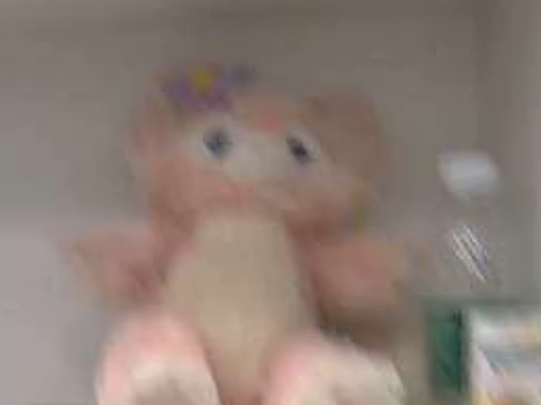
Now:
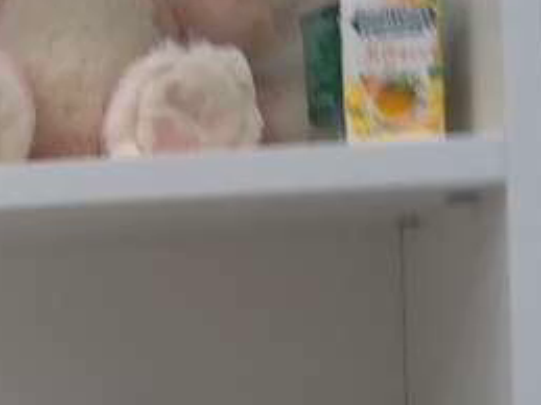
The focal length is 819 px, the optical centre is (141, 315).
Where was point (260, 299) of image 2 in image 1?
out of view
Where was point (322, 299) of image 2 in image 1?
out of view
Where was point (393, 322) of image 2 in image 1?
out of view
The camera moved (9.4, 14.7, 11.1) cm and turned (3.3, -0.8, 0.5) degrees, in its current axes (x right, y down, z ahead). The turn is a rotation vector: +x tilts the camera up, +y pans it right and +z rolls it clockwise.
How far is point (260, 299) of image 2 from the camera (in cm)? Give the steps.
In image 1: out of view, so can't triangulate
Depth by eye ≈ 50.9 cm
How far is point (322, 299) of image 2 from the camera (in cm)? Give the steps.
In image 1: out of view, so can't triangulate
Depth by eye ≈ 50.3 cm
